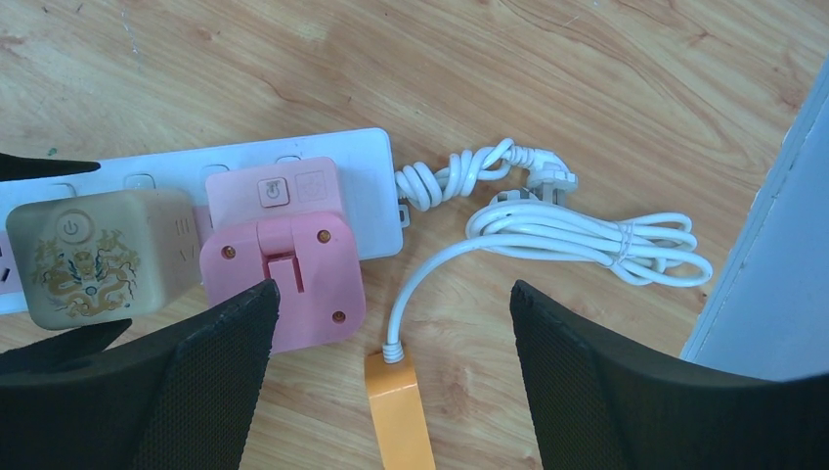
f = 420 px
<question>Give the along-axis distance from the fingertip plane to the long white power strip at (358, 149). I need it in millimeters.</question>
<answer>Roughly 117 millimeters.</answer>
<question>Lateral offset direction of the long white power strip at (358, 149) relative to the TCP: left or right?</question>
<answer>Left.</answer>
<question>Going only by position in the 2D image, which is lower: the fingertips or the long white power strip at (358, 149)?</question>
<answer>The fingertips.</answer>
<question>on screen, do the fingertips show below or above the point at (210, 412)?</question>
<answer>Above.</answer>
